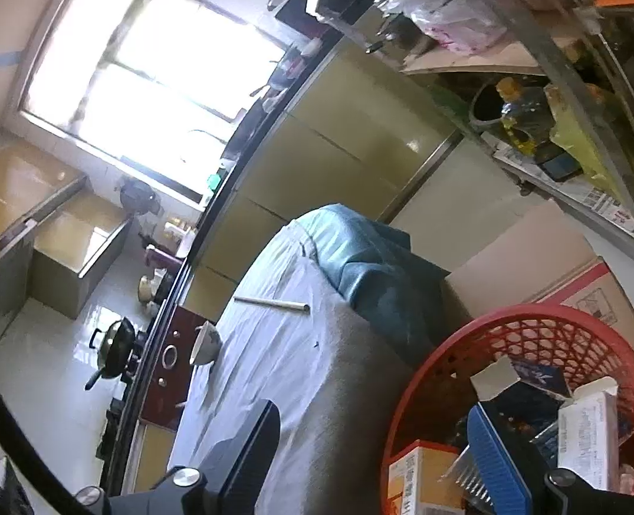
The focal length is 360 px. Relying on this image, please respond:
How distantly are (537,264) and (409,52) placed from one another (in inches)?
24.94

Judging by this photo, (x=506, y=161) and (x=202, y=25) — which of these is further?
(x=202, y=25)

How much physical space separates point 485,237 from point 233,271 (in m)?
1.217

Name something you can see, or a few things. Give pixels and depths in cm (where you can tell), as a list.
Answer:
- cardboard box (559, 254): 36.7 cm
- dark box (530, 378): 23.3 cm
- white bowl (206, 345): 81.4 cm
- white box (589, 439): 17.0 cm
- red mesh basket (536, 314)
- grey-clothed table (306, 401): 34.7 cm

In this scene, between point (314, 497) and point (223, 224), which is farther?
point (223, 224)

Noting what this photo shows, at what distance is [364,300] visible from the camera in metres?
0.367

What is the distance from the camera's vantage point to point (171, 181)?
2.216 meters

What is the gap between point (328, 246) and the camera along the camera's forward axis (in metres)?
0.528

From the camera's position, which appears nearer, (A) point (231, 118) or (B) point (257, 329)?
(B) point (257, 329)

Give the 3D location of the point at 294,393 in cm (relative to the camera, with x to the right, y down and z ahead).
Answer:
(-2.8, 15.3, 39.3)

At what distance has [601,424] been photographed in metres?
0.168

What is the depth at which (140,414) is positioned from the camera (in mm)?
954

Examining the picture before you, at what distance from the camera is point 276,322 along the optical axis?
0.567m

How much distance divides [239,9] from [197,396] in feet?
6.436

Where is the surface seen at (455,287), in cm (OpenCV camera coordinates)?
(20.2, 4.1, 50.2)

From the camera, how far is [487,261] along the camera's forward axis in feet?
1.538

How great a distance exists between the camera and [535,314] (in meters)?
0.233

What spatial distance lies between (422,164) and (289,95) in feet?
2.240
